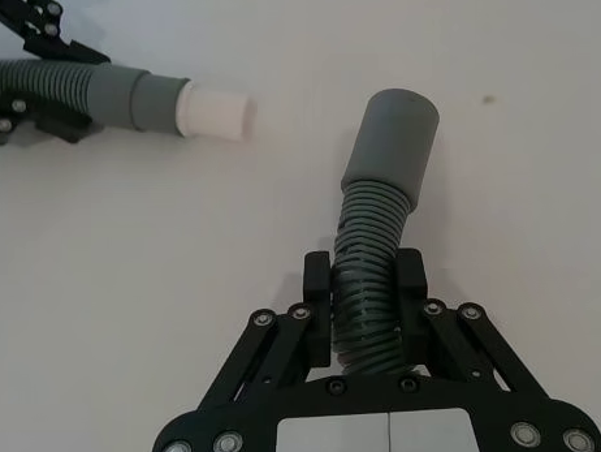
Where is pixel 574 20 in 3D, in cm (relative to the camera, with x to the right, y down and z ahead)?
(10.7, -8.1, 18.9)

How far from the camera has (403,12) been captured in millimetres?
204

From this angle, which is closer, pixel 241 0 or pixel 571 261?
pixel 571 261

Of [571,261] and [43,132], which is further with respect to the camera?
[43,132]

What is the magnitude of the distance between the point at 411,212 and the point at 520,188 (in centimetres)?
3.9

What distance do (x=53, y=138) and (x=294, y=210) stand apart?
0.106 meters

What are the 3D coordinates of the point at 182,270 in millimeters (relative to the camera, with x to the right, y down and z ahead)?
(-41, 15, 183)

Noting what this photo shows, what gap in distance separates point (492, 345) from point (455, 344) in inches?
0.40

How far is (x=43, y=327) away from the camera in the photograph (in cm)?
18.5

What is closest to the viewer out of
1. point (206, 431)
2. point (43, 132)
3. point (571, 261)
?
point (206, 431)

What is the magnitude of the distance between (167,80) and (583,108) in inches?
5.92

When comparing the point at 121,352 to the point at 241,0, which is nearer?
the point at 121,352

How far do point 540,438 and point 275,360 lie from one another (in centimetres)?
6.6

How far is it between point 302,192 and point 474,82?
0.077m

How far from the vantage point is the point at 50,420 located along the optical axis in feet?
0.567

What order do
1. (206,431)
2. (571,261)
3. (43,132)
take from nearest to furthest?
1. (206,431)
2. (571,261)
3. (43,132)

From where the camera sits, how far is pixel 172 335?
175mm

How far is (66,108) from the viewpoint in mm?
192

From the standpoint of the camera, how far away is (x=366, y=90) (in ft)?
0.638

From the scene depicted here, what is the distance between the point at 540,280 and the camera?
15.9 cm

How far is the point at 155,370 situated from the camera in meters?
0.172

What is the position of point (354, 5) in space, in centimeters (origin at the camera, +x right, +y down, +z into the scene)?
(2.3, -9.2, 20.9)

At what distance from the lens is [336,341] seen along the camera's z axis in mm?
160
